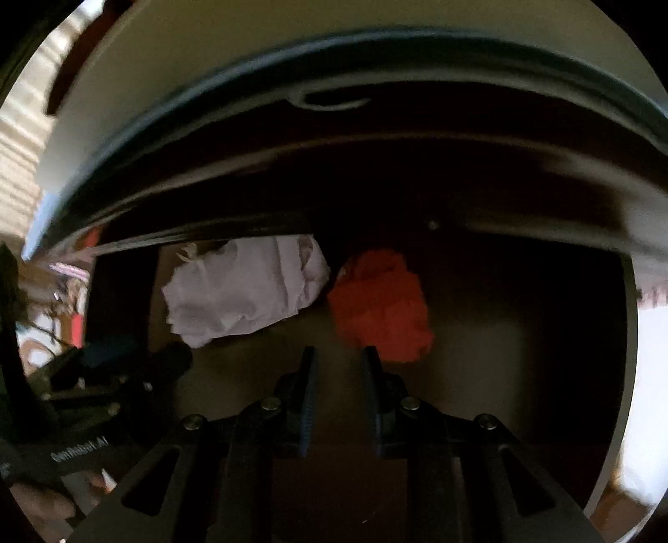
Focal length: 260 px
closer to viewer point x=390, y=259 vs point x=390, y=413: Point x=390, y=413.
point x=287, y=351 distance from lens: 0.178 m.
camera depth of point x=539, y=326: 0.131 m.
point x=235, y=282 depth: 0.179 m.
camera-nearest of point x=367, y=287 and point x=195, y=296: Point x=367, y=287.
Distance (point x=287, y=351, point x=235, y=282): 0.063 m.
